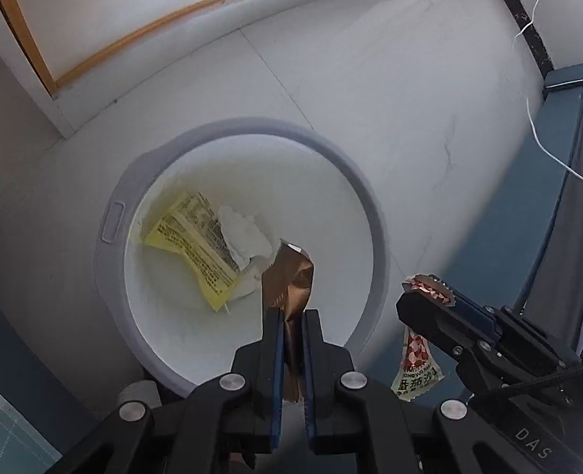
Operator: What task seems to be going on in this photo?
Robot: Putting litter in a bin
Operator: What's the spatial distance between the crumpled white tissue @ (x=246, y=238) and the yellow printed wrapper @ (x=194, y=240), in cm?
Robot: Around 5.9 centimeters.
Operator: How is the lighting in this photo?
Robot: The lighting is fairly dim, with the darkest areas along the lower part of the photo.
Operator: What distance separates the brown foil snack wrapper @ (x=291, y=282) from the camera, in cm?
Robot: Around 10.6 centimeters.
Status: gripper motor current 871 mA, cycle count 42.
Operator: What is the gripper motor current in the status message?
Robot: 871 mA
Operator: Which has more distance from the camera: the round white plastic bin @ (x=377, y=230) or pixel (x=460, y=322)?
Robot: The round white plastic bin @ (x=377, y=230).
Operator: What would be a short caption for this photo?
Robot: Robot gripper over a round white container
